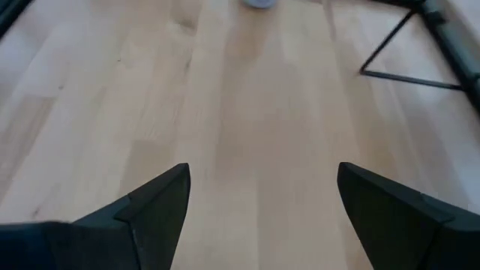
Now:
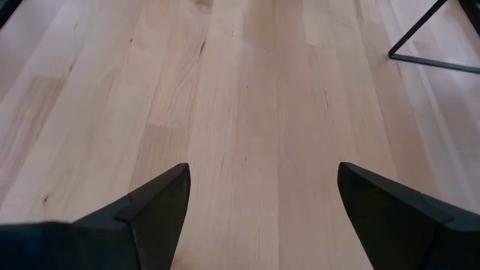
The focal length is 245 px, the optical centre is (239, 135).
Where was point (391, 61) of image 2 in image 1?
[361, 77]
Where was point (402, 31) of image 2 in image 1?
[372, 49]
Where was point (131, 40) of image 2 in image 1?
[120, 60]
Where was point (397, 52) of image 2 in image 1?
[367, 69]
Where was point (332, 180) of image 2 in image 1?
[308, 187]
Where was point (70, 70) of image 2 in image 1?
[61, 89]
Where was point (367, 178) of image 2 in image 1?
on the gripper
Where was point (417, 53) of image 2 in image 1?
[385, 69]
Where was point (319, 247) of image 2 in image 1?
[296, 249]
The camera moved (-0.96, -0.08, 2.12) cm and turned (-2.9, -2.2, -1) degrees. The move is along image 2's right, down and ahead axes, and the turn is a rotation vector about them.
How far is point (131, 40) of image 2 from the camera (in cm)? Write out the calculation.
In image 1: (120, 60)
Lens distortion: small
Without the rotation = (120, 60) rotated by (2.9, 2.2, 1) degrees = (131, 46)
Disparity in y = 46 - 40 = 6 px, too small to triangulate
Depth by eye ≈ 30.5 cm
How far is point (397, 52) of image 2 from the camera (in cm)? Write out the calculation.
In image 1: (367, 69)
Lens distortion: small
Without the rotation = (367, 69) rotated by (2.9, 2.2, 1) degrees = (383, 56)
Disparity in x = 383 - 397 = -14 px
Pixels from centre = 383 - 239 = 144 px
Depth = (focal length × move right - pixels from centre × move ahead) / disparity = (245 × (-0.96) - 144 × 2.12) / (-14) = (-235.2 - 305.28) / (-14) = -540.48 / (-14) = 38.6 cm
